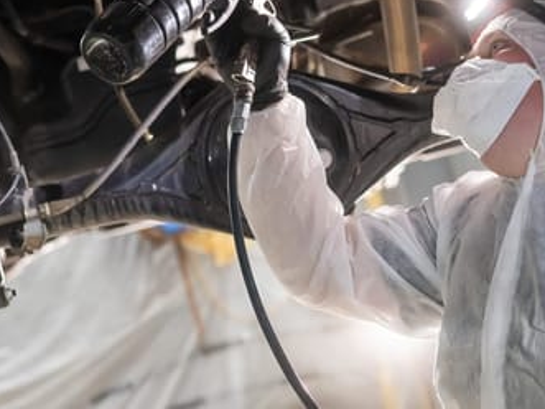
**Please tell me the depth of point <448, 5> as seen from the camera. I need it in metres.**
2.941

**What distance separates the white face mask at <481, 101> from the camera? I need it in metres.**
2.486

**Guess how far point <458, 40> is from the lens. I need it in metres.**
2.963

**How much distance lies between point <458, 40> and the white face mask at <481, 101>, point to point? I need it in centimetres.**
48.9

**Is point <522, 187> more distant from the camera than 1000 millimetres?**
Yes.

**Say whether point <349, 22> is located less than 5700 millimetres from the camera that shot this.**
Yes.

